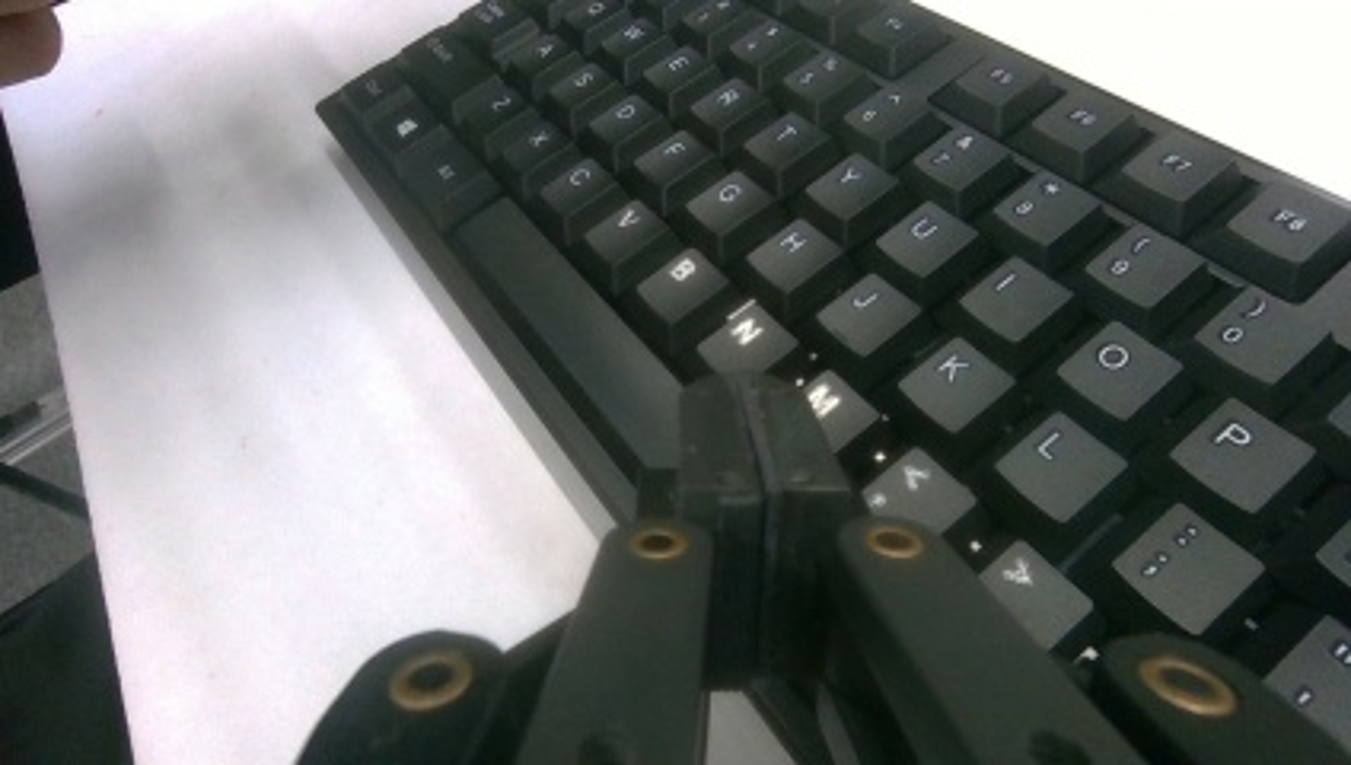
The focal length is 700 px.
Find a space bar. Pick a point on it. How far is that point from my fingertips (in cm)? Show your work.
Where the fingertips would meet: pixel (729, 423), depth ≈ 11.2 cm
Space bar: pixel (616, 384), depth ≈ 12.3 cm
Ahead = object depth - fingertip depth = 12.3 - 11.2 = 1.1 cm
Right of the fingertips ≈ -1.9 cm
Down from the fingertips ≈ -0.6 cm
Total distance = √(ahead² + right² + down²) = √(1.1² + (-1.9)² + (-0.6)²) = 2.3 cm
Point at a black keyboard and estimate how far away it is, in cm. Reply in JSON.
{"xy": [794, 189], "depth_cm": 14.0}
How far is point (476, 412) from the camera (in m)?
0.147
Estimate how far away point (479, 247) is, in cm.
14.8
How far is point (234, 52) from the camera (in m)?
0.244
